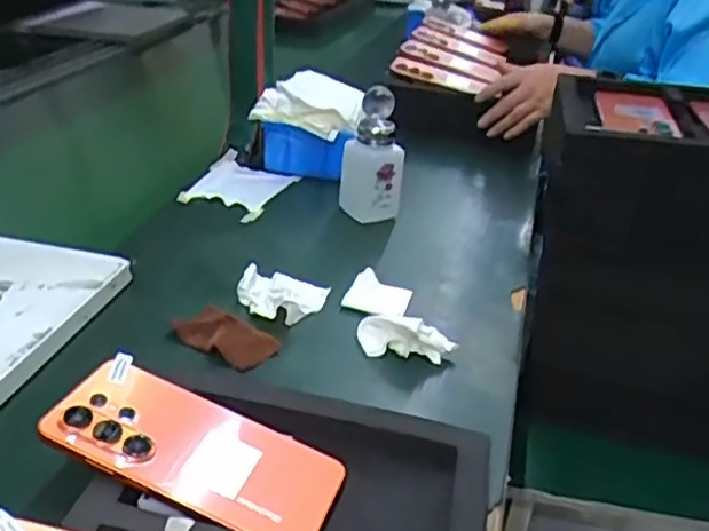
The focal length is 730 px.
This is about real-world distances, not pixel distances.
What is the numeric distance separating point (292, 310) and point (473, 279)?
0.698ft

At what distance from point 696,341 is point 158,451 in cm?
59.8

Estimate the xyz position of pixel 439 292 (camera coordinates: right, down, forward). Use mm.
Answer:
(78, 25, 666)

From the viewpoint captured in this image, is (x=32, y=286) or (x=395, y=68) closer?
(x=32, y=286)

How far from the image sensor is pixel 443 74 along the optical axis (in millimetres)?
1040

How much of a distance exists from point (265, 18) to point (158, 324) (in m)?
0.409

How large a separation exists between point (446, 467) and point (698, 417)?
51.7cm

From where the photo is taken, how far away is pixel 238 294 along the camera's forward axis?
2.057 ft

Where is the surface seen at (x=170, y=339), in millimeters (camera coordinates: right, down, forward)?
(-145, 58, 569)

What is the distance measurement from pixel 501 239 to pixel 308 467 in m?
0.389

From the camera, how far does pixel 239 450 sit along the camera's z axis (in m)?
0.434

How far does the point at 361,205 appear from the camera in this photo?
767 mm

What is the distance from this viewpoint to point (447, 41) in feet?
3.777

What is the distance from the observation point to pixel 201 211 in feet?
2.521

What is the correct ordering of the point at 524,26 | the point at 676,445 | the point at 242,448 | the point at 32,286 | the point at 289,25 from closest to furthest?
the point at 242,448, the point at 32,286, the point at 676,445, the point at 524,26, the point at 289,25

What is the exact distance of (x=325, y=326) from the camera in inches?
23.89

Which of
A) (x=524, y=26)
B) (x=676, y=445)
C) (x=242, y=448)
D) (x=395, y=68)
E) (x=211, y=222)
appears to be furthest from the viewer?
(x=524, y=26)

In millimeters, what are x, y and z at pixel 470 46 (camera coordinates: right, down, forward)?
(192, -365, 1206)

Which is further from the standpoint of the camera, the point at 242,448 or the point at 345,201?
the point at 345,201

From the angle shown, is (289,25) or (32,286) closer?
(32,286)

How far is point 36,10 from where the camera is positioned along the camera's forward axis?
1429 millimetres

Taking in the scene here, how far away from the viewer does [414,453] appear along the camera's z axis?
1.510 ft

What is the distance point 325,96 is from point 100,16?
0.797 meters
